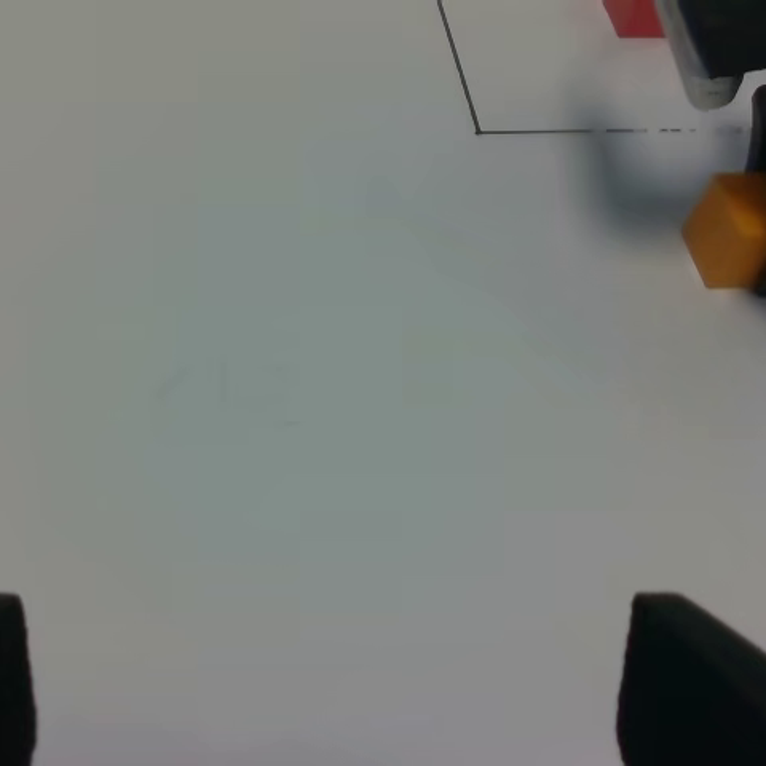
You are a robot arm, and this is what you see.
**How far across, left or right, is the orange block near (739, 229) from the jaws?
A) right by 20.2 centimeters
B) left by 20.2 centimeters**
A

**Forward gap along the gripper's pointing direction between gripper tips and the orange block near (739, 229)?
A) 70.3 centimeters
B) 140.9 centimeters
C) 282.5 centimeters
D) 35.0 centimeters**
D

